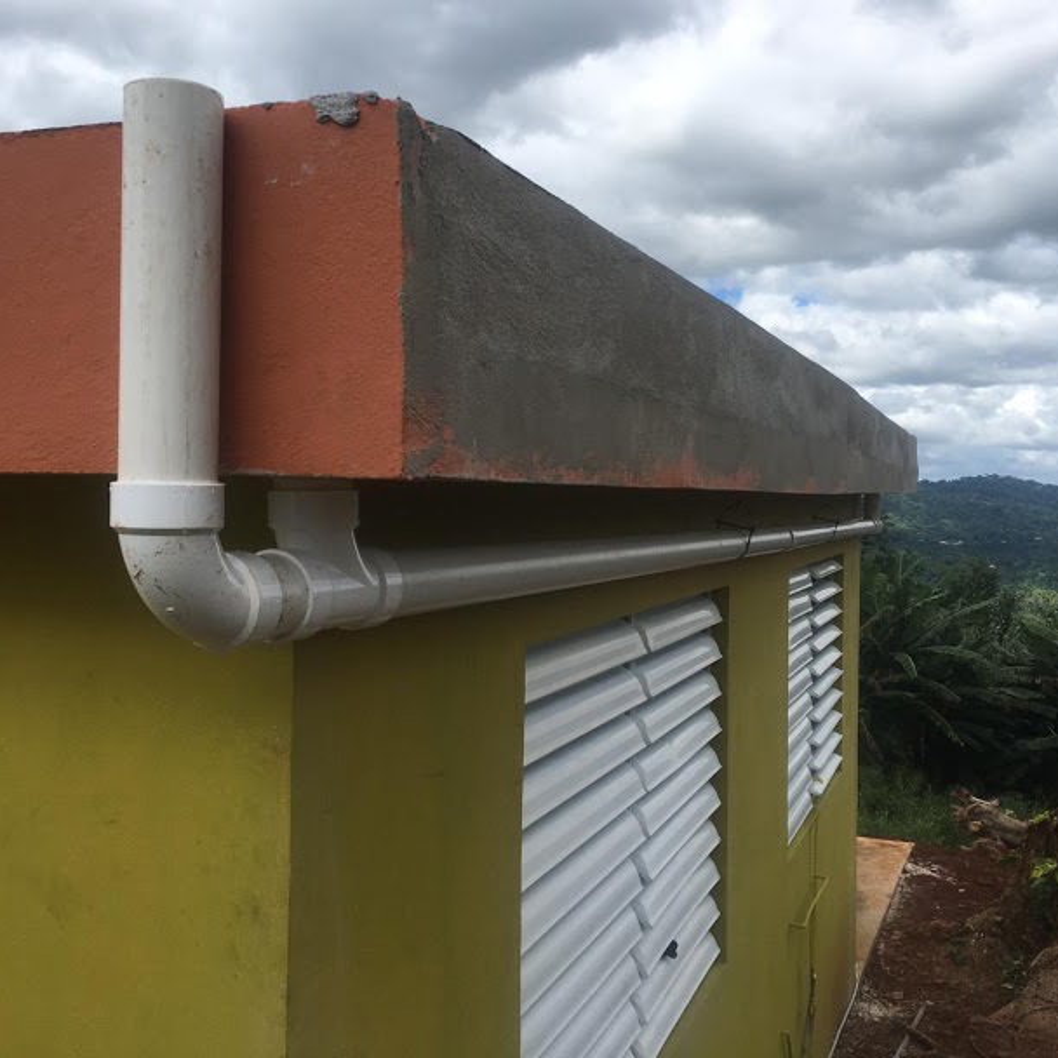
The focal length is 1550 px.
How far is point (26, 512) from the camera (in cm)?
219.3
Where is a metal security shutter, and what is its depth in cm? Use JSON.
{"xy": [811, 688], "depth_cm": 491.2}
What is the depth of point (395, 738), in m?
2.18
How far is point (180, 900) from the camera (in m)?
2.08
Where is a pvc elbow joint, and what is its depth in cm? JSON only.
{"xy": [199, 566], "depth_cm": 180.8}
